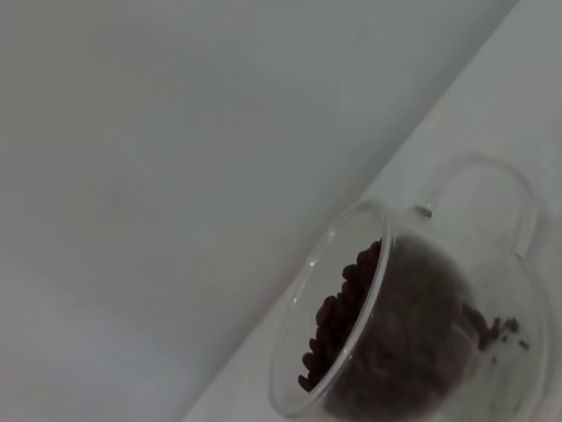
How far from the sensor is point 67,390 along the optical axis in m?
0.700

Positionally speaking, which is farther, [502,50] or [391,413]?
[502,50]

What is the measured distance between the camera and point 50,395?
0.706 meters

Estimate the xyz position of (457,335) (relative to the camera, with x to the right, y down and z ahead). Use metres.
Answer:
(0.060, 0.042, 0.266)

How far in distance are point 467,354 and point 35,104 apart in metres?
0.372

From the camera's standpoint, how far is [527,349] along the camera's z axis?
28.2 centimetres

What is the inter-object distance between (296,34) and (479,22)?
11.2cm

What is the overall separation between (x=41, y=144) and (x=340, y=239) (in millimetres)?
312

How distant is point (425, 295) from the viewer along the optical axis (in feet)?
0.858

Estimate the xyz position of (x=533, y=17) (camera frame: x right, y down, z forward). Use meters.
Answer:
(0.134, -0.103, 0.419)

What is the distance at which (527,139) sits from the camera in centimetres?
36.0

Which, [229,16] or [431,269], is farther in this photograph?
[229,16]

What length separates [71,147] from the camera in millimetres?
551

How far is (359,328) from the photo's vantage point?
9.56 inches

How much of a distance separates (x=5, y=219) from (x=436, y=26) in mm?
346

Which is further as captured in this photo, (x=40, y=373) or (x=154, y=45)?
(x=40, y=373)

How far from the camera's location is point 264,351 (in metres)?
0.563

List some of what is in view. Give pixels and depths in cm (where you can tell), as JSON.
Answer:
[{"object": "glass", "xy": [413, 342]}, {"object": "coffee beans", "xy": [342, 318], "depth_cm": 29.8}]
